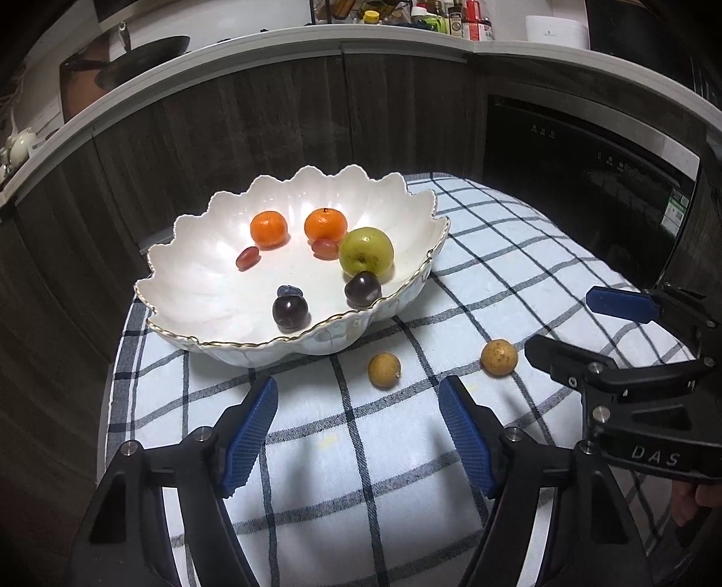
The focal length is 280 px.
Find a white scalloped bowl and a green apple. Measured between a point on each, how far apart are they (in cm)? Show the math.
White scalloped bowl: pixel (189, 289), depth ~ 23.7 cm
Green apple: pixel (366, 252), depth ~ 22.4 cm
Difference in the image plane ~ 17.5 cm
Depth difference = 23.7 - 22.4 = 1.3 cm
Total distance = sqrt(difference in the image plane**2 + depth difference**2) = sqrt(17.5**2 + 1.3**2) = 17.5 cm
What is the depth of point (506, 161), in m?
0.606
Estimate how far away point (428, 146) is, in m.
0.652
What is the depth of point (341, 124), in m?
0.544
